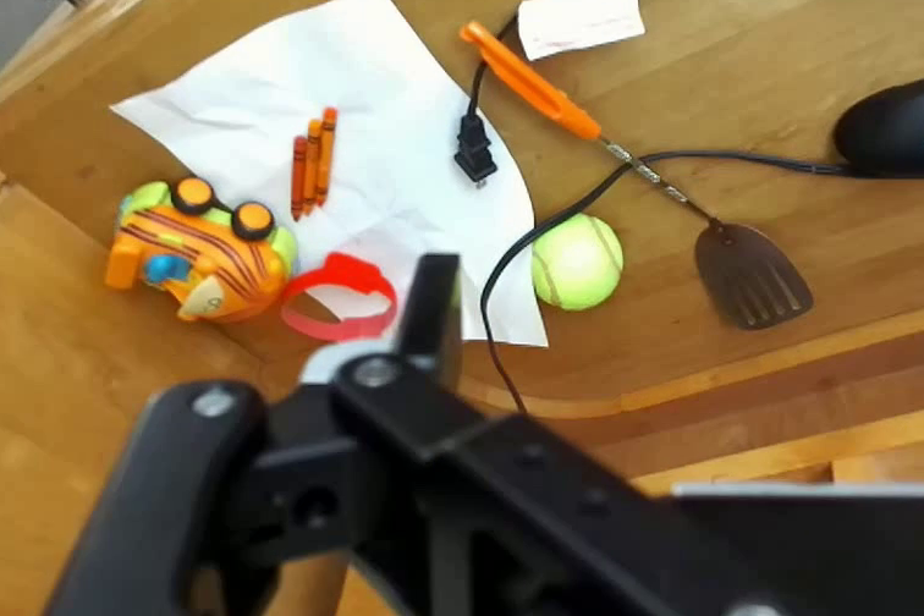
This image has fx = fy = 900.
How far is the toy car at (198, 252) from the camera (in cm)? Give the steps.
True size ≈ 11.8 cm
Endpoints: (117, 219), (284, 287)
Apparent size = √((284 - 117)² + (287 - 219)²) = 180 px
Distance = focal length · true size / apparent size = 900 · 11.8 / 180 = 59.0 cm
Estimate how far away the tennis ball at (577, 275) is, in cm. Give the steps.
True size ≈ 6.2 cm
Endpoints: (577, 214), (577, 311)
Apparent size = 311 - 214 = 97 px
Distance = focal length · true size / apparent size = 900 · 6.2 / 97 = 57.5 cm
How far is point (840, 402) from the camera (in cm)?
66.9
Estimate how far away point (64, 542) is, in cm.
56.9
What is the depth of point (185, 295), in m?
0.620
